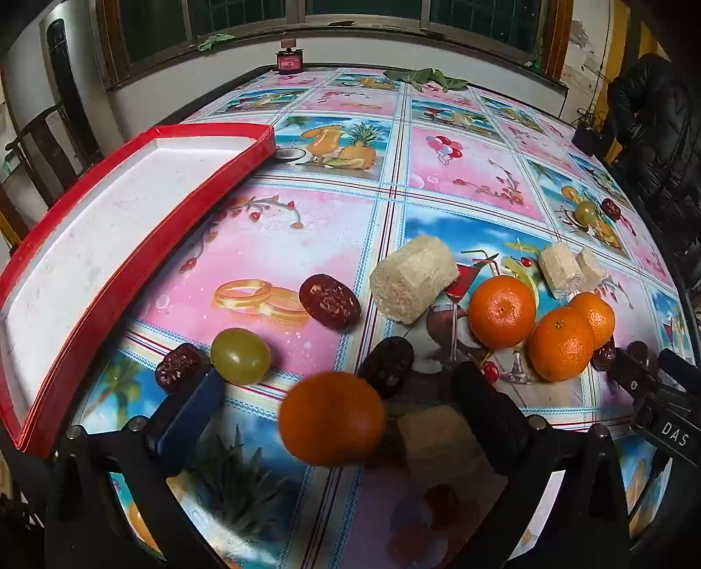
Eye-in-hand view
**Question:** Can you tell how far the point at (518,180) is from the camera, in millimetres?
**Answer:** 209

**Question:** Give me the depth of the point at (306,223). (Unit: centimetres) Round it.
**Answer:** 17

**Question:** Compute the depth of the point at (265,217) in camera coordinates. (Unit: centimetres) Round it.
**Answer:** 17

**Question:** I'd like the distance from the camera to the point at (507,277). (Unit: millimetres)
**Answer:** 110

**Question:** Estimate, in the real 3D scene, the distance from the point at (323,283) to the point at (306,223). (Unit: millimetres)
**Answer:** 61

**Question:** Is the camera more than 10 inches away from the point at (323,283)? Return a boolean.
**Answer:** false

